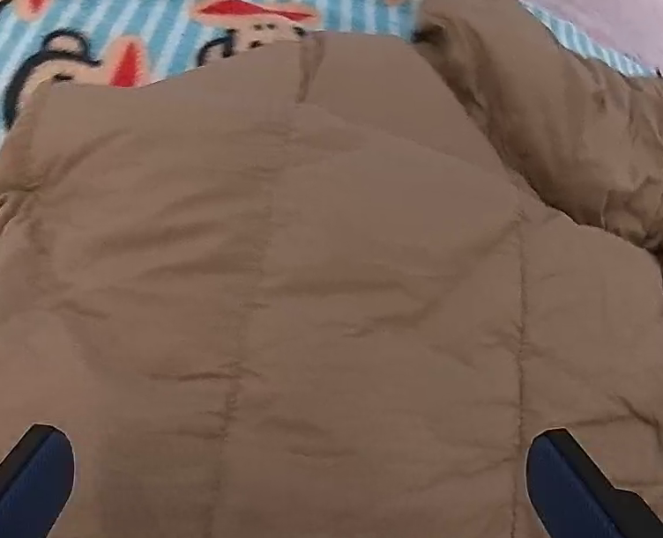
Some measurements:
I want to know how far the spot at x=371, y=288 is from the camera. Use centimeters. 18.2 centimeters
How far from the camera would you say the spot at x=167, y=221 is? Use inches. 6.9 inches
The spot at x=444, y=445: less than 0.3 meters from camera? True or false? true
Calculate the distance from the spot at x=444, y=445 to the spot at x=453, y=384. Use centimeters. 2.0 centimeters
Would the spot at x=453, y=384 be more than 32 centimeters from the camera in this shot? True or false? false
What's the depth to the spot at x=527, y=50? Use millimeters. 235 millimeters
